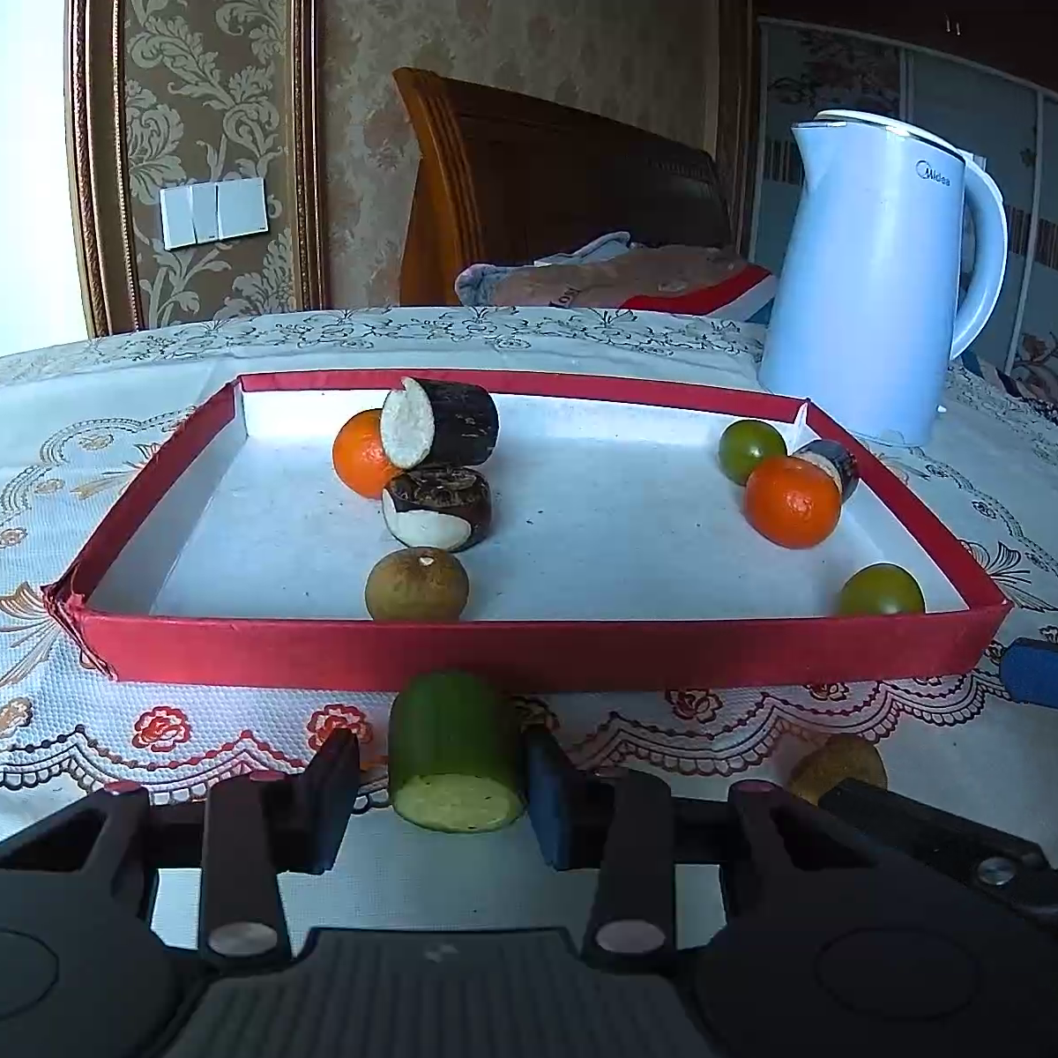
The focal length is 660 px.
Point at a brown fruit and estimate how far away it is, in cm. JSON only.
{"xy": [413, 583], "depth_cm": 19.3}
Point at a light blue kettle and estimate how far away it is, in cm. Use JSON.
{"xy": [868, 328], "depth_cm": 35.2}
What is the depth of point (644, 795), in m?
0.092
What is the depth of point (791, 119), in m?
2.483
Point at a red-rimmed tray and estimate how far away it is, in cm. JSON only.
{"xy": [227, 567], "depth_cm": 24.1}
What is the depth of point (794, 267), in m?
0.381
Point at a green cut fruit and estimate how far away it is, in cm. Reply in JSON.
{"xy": [452, 765], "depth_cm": 13.2}
